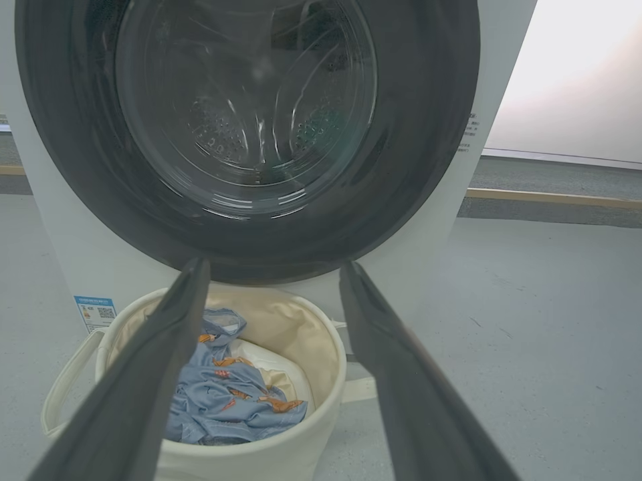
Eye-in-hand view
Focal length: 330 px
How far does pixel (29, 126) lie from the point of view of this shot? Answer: Depth: 13.9 inches.
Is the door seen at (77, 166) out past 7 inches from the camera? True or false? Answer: true
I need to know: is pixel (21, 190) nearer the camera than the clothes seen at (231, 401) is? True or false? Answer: false
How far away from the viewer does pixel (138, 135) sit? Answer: It's roughly 15.4 inches from the lens.
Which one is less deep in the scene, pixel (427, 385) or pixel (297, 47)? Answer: The closer one is pixel (427, 385).
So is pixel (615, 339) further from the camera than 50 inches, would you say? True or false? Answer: false
